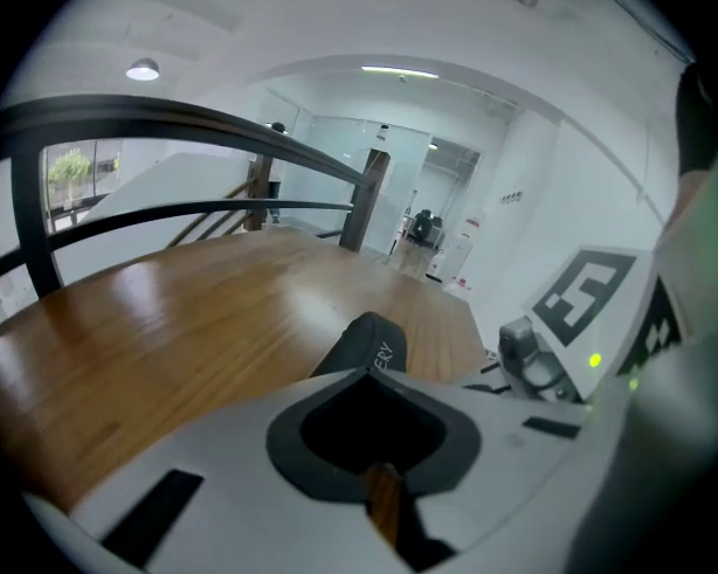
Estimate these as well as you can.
Point (502, 195) appears at a camera distance of 1.7 m.
When point (325, 191) and the case at pixel (368, 340) are compared by distance to the camera, the closer is the case at pixel (368, 340).
Taking depth into account, point (480, 192) and the case at pixel (368, 340) are 3.4 m apart.
The range from the camera to point (337, 255) is 0.5 m.
Looking through the camera, point (480, 192) is about 2.4 m away.
